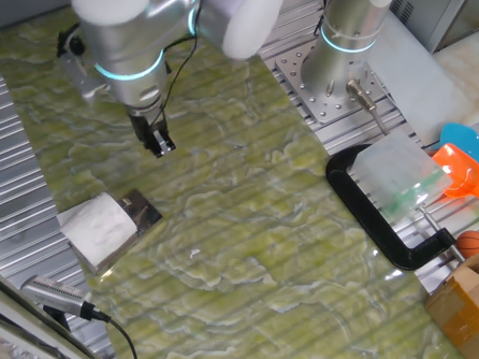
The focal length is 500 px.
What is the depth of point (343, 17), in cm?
101.2
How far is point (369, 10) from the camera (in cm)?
97.3
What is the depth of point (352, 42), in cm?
105.6
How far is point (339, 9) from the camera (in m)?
1.005
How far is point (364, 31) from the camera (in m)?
1.027
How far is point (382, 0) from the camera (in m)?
0.955
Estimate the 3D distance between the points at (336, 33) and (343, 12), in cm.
6.0
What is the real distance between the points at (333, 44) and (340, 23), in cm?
6.5
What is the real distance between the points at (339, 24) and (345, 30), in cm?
1.8
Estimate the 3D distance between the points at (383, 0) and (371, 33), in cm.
9.5
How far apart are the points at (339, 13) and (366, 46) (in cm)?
11.3
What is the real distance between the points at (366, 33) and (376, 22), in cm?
3.2
